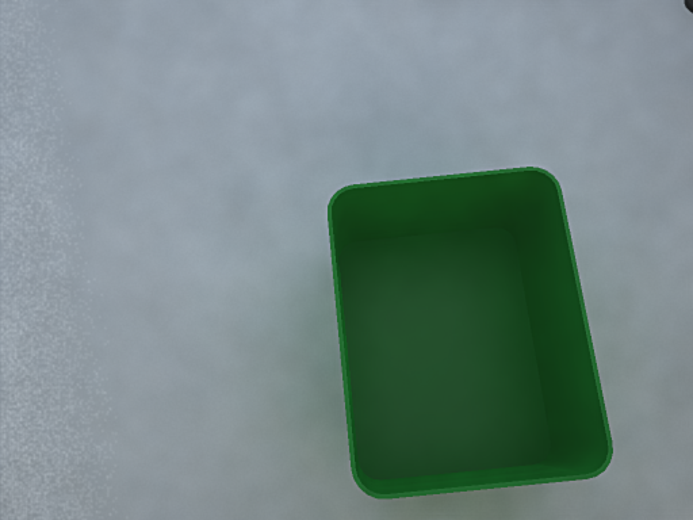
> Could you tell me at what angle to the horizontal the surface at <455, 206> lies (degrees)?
90 degrees
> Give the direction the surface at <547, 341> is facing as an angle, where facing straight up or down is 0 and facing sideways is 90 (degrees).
90 degrees
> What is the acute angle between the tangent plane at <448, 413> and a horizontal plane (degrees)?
0 degrees
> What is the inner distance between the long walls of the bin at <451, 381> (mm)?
84mm
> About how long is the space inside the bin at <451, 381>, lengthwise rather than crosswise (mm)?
109mm
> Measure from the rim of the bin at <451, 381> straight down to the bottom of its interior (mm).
68mm
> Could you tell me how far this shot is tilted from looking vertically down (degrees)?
16 degrees
